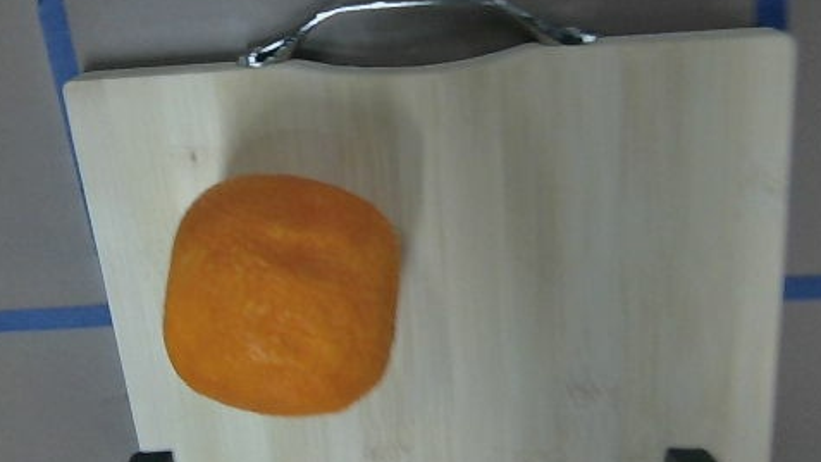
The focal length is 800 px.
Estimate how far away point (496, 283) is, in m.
0.28
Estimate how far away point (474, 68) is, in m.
0.25
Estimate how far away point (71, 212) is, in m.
0.29
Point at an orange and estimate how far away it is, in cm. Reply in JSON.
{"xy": [283, 293], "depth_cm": 21.3}
